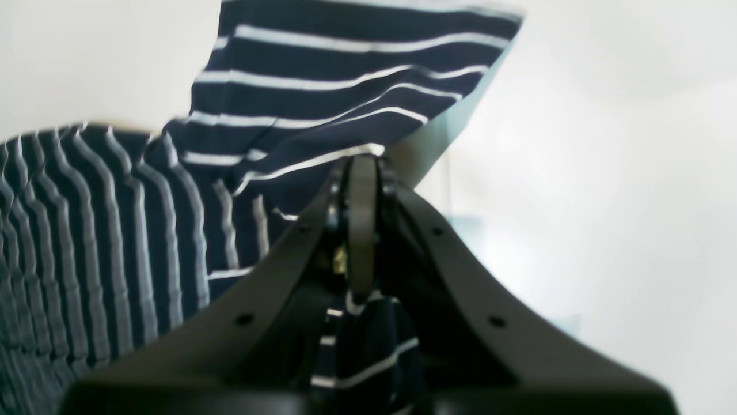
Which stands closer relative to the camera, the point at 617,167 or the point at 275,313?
the point at 275,313

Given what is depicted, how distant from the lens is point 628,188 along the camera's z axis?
0.589ft

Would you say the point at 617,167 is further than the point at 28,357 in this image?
No

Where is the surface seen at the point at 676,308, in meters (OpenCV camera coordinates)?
(0.179, 0.059, 0.181)

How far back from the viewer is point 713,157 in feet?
0.555

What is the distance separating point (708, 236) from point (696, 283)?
1.09 inches

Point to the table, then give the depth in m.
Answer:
(605,173), 0.181 m

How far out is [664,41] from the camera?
16.7cm

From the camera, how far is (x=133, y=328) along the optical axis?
0.793ft

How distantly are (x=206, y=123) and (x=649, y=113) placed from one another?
262 mm

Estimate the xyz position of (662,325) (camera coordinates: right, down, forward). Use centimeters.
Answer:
(17.2, 6.9, 18.3)

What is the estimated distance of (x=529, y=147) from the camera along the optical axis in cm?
18.7

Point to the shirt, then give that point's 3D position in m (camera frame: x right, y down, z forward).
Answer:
[103, 230], at (-0.201, 0.017, 0.237)

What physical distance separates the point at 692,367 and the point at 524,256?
4.57 inches

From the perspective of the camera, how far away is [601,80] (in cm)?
17.6

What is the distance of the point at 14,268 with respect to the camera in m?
0.276

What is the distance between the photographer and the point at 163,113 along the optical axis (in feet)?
0.783

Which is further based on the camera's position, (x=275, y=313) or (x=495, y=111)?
(x=495, y=111)

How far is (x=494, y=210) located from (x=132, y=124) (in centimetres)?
27.5
